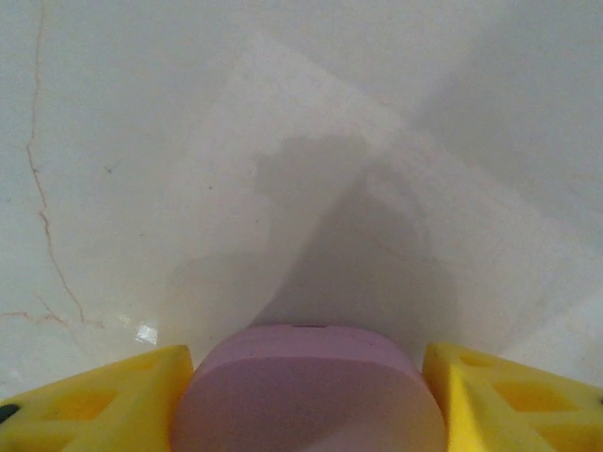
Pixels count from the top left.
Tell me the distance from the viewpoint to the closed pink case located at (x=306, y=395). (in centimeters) approx. 7.5 cm
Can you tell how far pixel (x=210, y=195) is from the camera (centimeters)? approx. 9.6 cm
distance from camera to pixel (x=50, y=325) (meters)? approx. 0.101 m
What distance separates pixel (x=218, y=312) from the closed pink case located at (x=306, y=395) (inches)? approx. 1.4 in
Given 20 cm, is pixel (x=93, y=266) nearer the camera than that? yes
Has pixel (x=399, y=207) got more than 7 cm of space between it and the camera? yes
